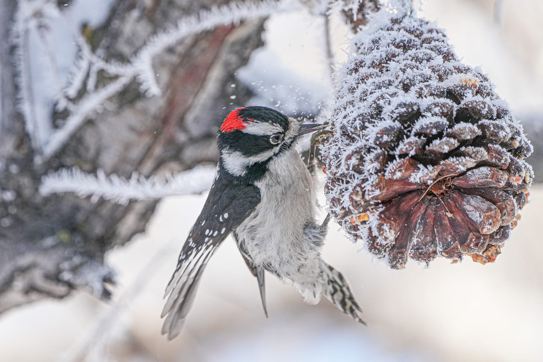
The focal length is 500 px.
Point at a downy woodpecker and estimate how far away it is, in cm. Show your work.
Location: (259, 216)
Opposite edges: (264, 312), (267, 108)
Apparent size = sqrt((267 - 264)^2 + (312 - 108)^2) = 204 px
True size ≈ 11.5 cm
Depth = focal length * true size / apparent size = 500 * 11.5 / 204 = 28.2 cm
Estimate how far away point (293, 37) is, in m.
0.339
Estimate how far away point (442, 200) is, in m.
0.186
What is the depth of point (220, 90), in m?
0.319
